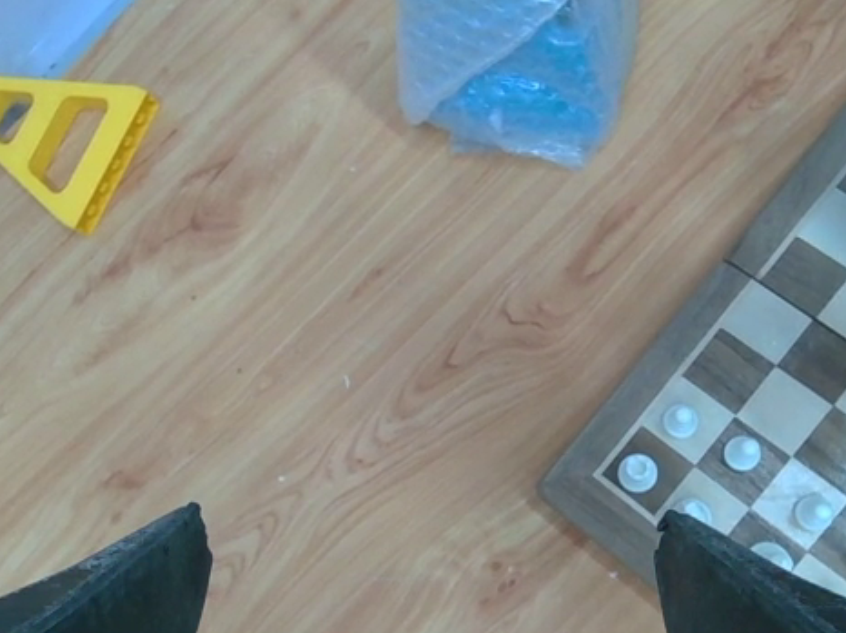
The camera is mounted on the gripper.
| the board at 817,350 L/R | Right. |
| L/R of the white pawn at 636,472 w.r.t. gripper | Right. |
| distance from camera to the white pawn at 636,472 | 36.4 cm. |
